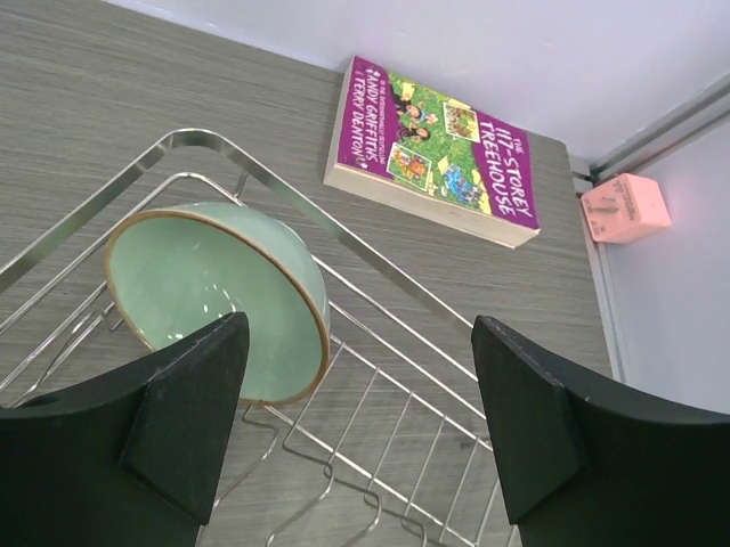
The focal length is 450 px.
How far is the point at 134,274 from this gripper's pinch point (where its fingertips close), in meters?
0.132

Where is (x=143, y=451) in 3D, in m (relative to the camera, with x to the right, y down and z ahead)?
(-0.041, 0.033, 0.081)

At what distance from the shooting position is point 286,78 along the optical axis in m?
0.395

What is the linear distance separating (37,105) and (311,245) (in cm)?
21.0

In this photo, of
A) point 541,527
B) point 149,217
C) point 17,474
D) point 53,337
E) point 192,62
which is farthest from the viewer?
point 192,62

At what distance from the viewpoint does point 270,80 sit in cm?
38.7

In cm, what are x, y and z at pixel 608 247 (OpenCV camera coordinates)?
(29.6, -3.1, 54.4)

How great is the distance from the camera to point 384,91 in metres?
0.400

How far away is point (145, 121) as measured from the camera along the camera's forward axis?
32.8 cm

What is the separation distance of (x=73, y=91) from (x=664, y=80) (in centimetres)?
52.3

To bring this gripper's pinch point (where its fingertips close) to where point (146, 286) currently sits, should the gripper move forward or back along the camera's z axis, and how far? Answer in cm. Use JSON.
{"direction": "forward", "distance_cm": 7.6}

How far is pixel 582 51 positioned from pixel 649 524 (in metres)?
0.448

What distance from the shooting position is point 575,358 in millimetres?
417

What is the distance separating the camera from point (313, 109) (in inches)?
15.51

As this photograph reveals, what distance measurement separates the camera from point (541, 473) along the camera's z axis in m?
0.092

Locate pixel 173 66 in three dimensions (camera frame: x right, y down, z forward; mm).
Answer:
(-154, -165, 353)

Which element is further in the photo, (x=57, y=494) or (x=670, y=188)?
(x=670, y=188)

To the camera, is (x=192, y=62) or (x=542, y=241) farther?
(x=542, y=241)

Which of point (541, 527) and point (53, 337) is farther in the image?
point (53, 337)

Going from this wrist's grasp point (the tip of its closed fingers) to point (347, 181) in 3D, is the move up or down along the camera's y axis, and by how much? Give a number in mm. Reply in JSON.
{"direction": "up", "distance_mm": 93}

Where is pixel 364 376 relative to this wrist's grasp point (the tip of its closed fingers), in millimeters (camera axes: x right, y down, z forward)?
(1, 58, 180)

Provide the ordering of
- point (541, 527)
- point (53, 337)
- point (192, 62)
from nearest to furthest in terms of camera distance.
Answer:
point (541, 527)
point (53, 337)
point (192, 62)

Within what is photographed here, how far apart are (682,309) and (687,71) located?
0.779 ft

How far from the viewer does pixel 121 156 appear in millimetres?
312

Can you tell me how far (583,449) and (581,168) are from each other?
0.548 m

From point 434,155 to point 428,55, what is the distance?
0.099m

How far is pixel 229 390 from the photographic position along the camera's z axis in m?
0.131
